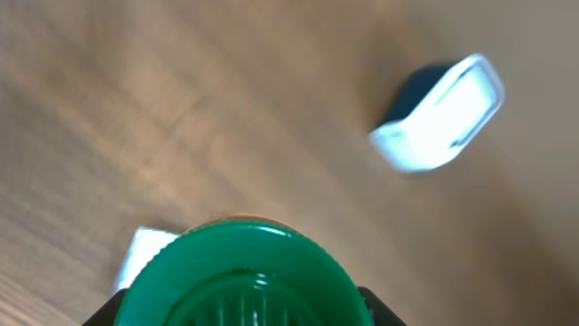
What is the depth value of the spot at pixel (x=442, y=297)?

Around 25.0 inches

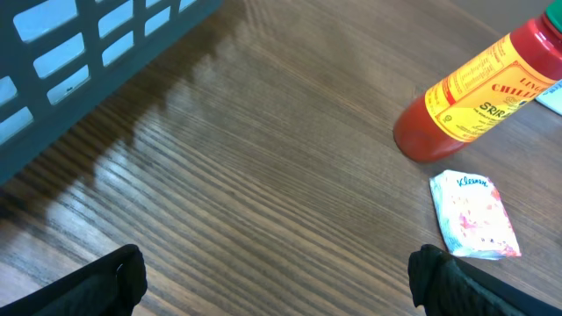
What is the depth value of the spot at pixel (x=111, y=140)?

Around 7.7 inches

